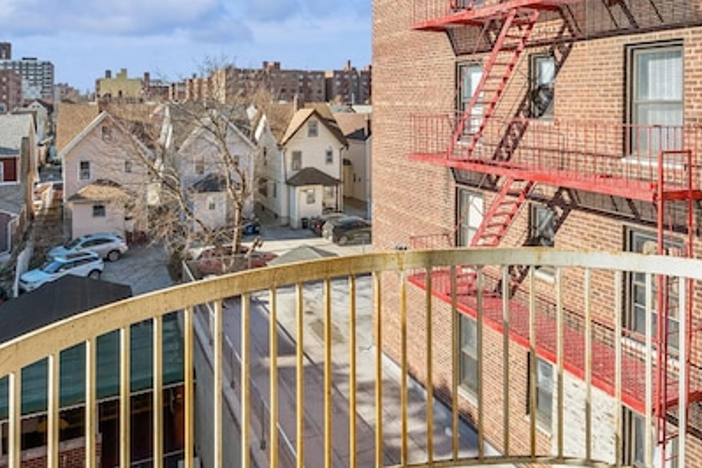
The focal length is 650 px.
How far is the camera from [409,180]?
41.7 ft

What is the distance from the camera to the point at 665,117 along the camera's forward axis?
787cm

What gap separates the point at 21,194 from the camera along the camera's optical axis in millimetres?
31176

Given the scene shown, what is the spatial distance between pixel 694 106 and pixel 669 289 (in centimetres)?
216

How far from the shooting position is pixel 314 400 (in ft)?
36.8

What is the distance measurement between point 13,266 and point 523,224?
24.3m

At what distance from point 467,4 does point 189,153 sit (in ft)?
77.8

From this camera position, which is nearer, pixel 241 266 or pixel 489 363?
pixel 489 363

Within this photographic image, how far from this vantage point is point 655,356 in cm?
779

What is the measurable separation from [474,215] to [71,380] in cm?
784

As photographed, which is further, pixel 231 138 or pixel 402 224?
pixel 231 138

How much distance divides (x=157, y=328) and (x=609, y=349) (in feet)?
25.4

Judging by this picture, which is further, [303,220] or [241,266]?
[303,220]

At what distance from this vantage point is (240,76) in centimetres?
4673

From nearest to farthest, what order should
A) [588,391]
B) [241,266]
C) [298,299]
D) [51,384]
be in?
[51,384] < [298,299] < [588,391] < [241,266]

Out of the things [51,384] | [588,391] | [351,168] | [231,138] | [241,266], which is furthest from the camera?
[351,168]

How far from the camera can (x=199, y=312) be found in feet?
52.1

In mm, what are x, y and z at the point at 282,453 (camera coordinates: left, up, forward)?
(966, -3021, 9136)

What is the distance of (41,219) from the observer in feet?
119

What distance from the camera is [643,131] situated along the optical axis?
8097mm

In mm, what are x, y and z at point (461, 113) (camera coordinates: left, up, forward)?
(-1916, 2107, 11268)

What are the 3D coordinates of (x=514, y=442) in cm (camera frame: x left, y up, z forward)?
(-259, -331, 1074)

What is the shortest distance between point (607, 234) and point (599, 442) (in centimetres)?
269
